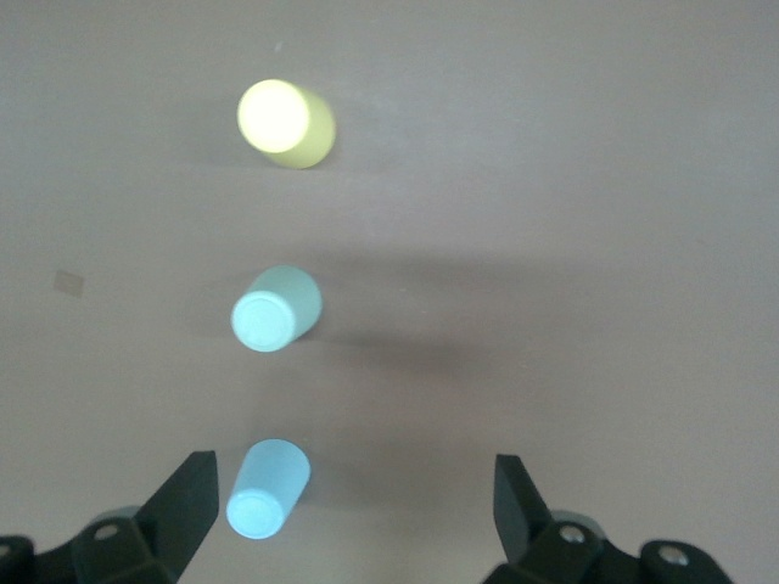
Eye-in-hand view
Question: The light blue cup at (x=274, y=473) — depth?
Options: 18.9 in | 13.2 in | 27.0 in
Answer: 18.9 in

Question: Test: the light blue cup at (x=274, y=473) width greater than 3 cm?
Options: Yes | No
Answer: Yes

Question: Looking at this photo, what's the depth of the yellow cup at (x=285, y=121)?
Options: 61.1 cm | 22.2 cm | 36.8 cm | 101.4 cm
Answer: 36.8 cm

